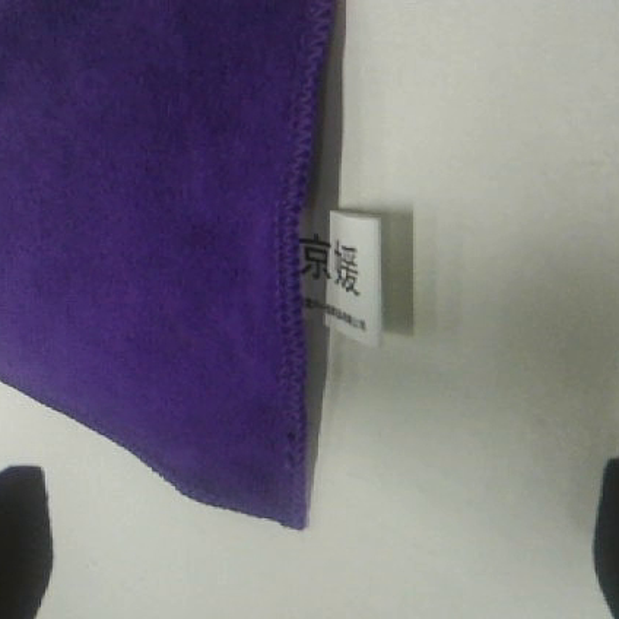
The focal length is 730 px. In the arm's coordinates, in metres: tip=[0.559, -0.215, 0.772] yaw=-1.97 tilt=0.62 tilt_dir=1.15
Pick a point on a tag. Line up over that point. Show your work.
Tag: at (343, 263)
Going straight down, the gripper lands at: (401, 449)
Gap right in the picture ≈ -0.013 m
Gap up in the picture ≈ 0.036 m
Picture right, in the arm's axes = (cos(yaw), sin(yaw)) = (cos(-1.97), sin(-1.97)) = (-0.389, -0.921)
Picture up, in the arm's axes = (-sin(yaw), cos(yaw)) = (0.921, -0.389)
Move = gap right × picture right + gap up × picture up = -0.013 × (-0.389, -0.921) + 0.036 × (0.921, -0.389) = (0.038, -0.002) m
Target = tip + move = (0.559, -0.215) + (0.038, -0.002) = (0.597, -0.217) m
Distance to move = √(0.038² + (-0.002)²) = 0.038 m
Lined up before the move (within 0.02 m)? 0.038 ≥ 0.02, so no
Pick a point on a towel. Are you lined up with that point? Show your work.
Towel: at (81, 168)
Going straight down, the gripper lands at: (401, 449)
Gap right in the picture ≈ -0.085 m
Gap up in the picture ≈ 0.045 m
Picture right, in the arm's axes = (cos(yaw), sin(yaw)) = (cos(-1.97), sin(-1.97)) = (-0.389, -0.921)
Picture up, in the arm's axes = (-sin(yaw), cos(yaw)) = (0.921, -0.389)
Move = gap right × picture right + gap up × picture up = -0.085 × (-0.389, -0.921) + 0.045 × (0.921, -0.389) = (0.075, 0.061) m
Target = tip + move = (0.559, -0.215) + (0.075, 0.061) = (0.634, -0.154) m
Distance to move = √(0.075² + 0.061²) = 0.097 m
Lined up (within 0.02 m)? 0.097 ≥ 0.02, so no
